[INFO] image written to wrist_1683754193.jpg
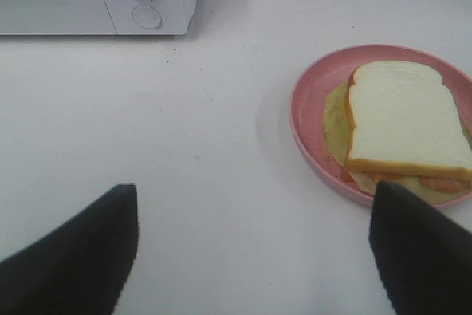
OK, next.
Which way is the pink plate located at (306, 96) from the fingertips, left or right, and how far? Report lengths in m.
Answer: right: 0.067 metres
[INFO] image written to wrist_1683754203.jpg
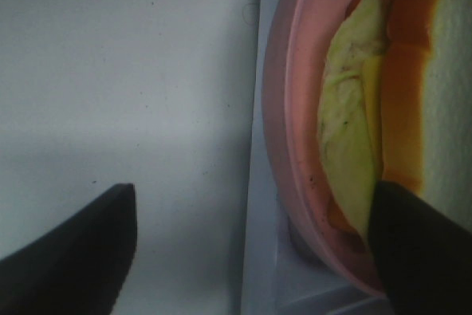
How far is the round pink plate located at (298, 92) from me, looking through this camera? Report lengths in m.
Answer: 0.201 metres
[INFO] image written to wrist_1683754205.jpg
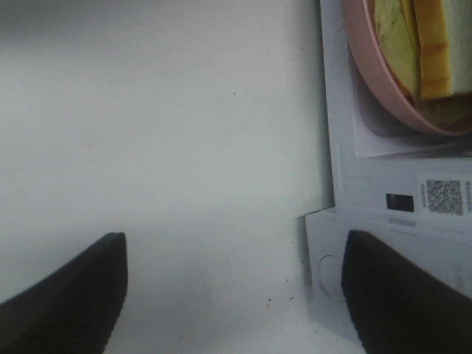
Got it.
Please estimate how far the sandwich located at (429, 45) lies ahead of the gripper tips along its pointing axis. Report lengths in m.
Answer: 0.178 metres
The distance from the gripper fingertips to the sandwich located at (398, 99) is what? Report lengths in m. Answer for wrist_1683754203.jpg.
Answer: 0.113 metres
